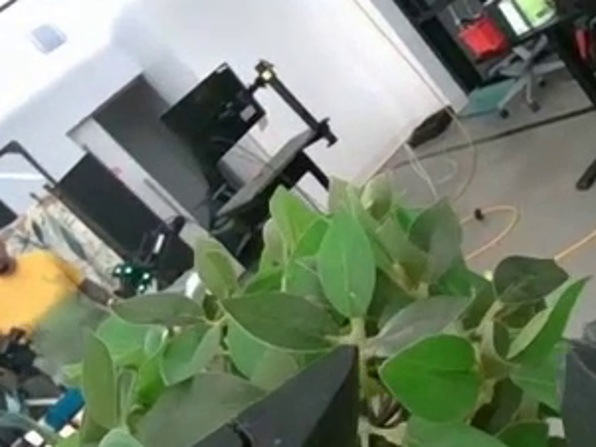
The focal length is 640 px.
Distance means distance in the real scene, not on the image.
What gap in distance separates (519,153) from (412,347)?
4254 mm

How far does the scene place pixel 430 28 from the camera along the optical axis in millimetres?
5472

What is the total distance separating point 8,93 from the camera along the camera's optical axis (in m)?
4.435

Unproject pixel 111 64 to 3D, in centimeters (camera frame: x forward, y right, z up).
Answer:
(461.1, -122.1, 106.4)

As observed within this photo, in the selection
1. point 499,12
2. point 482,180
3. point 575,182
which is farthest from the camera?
point 482,180

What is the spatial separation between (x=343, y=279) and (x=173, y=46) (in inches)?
188.38

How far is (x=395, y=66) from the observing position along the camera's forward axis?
527.8cm

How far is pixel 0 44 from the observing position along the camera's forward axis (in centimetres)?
442.5

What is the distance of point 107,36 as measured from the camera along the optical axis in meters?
4.602

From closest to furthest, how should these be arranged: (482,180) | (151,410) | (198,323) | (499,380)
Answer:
(499,380), (151,410), (198,323), (482,180)

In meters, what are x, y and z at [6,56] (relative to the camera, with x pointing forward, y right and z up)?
(4.435, -1.807, 1.049)

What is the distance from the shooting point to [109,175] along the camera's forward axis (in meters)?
4.172

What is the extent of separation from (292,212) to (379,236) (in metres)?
0.073

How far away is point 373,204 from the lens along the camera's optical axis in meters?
0.240

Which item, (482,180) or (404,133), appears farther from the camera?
(404,133)

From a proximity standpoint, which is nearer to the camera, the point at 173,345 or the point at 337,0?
the point at 173,345

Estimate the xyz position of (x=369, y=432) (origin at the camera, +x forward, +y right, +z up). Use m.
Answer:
(0.075, 0.009, -0.025)

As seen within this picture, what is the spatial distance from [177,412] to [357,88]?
16.840ft

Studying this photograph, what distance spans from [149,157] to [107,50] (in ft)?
2.906

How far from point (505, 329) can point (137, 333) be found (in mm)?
142

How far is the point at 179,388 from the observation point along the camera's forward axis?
0.703 ft

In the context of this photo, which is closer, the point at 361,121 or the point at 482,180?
the point at 482,180

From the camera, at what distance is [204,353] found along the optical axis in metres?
0.226
